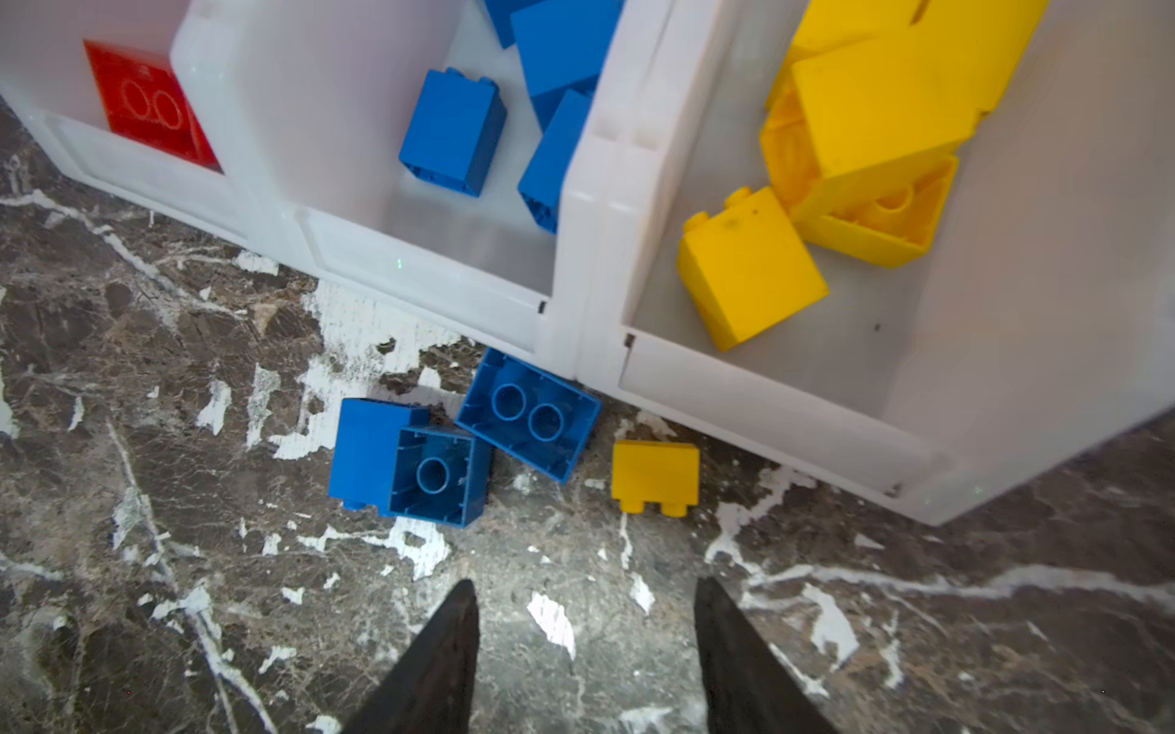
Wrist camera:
**Question:** Which side of the small square blue brick at pixel column 373, row 421 is the inner side, facing the yellow brick at pixel column 655, row 470, in the image, left or right?
**Answer:** right

**Question:** Moving the small square blue brick at pixel column 373, row 421 the least distance sideways to touch a side border, which border, left or right, would it touch?
**Answer:** left

